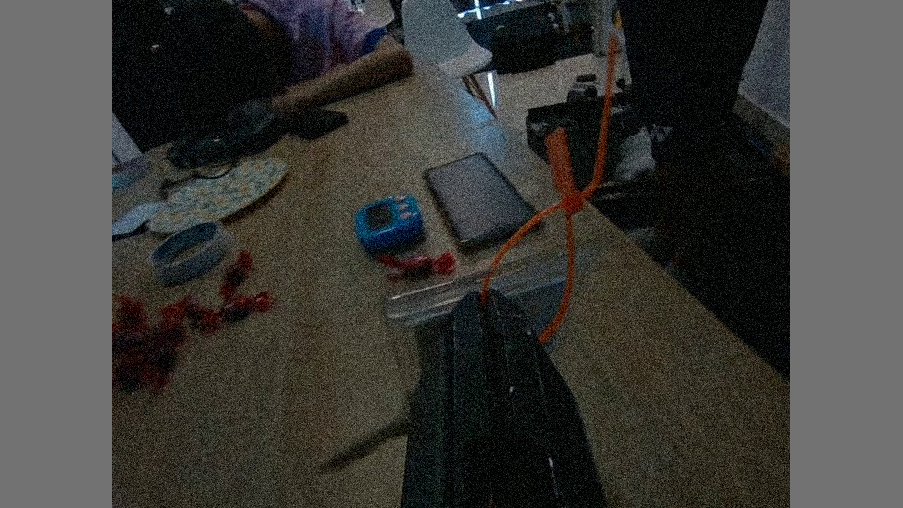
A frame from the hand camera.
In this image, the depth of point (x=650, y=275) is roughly 266 millimeters.
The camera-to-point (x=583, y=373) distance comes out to 224 millimeters.
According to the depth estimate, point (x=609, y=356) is 227 millimeters from the camera.
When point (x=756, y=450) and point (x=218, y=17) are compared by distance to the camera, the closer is point (x=756, y=450).
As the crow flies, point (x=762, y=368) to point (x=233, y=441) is 285 millimeters.
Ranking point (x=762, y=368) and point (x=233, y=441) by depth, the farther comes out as point (x=233, y=441).
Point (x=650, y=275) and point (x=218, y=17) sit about 872 millimeters from each other.
